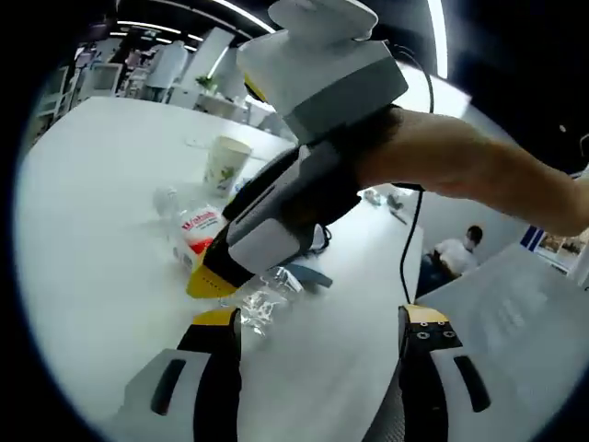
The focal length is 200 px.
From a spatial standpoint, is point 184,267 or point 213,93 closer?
point 184,267

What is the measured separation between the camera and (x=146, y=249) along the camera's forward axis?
0.133 m

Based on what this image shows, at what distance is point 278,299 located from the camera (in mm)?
188

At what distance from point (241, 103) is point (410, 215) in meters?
3.252

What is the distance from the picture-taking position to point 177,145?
0.330m

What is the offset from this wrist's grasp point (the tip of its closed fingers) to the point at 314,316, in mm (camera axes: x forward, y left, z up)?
(71, -3, -46)

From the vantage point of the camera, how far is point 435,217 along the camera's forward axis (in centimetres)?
206.0

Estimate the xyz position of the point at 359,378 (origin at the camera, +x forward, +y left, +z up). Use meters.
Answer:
(0.149, -0.045, -0.151)

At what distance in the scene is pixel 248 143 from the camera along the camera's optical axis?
0.675 m

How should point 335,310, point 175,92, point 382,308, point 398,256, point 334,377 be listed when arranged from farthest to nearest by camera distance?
point 175,92, point 398,256, point 382,308, point 335,310, point 334,377

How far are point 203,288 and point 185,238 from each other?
0.159ft

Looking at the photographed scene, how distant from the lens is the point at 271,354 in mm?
133

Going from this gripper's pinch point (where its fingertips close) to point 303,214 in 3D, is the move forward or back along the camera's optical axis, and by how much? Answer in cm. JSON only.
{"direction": "back", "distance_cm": 4.2}

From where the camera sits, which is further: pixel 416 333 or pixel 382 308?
pixel 382 308

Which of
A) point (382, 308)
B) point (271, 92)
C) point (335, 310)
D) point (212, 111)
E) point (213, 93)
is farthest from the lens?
point (212, 111)

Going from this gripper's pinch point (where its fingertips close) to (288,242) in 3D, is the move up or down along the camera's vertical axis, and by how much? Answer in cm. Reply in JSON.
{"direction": "up", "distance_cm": 4.4}

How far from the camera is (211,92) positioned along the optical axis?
230.8 centimetres

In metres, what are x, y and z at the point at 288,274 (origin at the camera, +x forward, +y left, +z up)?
(0.200, 0.027, -0.050)

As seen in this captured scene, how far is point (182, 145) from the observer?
1.142ft

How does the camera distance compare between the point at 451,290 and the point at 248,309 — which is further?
the point at 451,290

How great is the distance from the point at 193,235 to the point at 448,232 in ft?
8.324

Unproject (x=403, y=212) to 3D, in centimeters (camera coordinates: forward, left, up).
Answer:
(176.4, -87.3, 14.6)

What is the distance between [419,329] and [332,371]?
0.367 feet

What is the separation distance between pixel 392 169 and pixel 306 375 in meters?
0.165

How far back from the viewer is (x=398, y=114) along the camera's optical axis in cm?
8.0

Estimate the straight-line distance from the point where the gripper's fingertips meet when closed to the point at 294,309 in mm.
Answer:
75

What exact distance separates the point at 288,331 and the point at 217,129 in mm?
751
